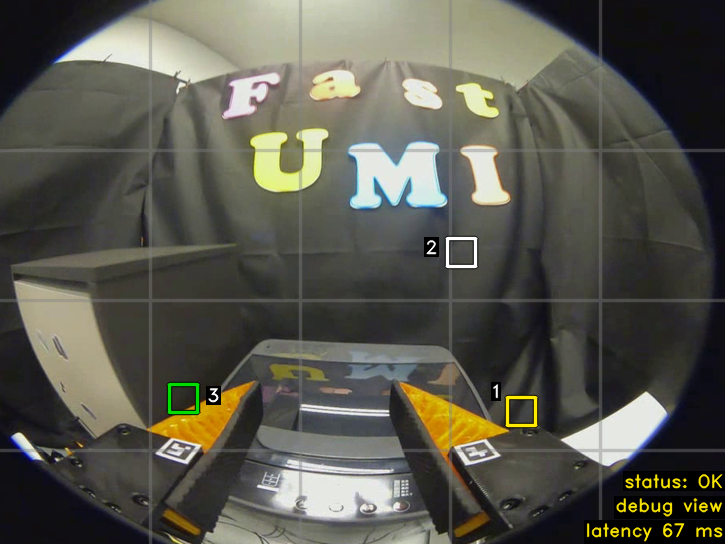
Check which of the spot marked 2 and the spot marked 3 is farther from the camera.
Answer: spot marked 2
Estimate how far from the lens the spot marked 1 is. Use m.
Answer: 0.775
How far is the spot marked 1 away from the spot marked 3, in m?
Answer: 1.130
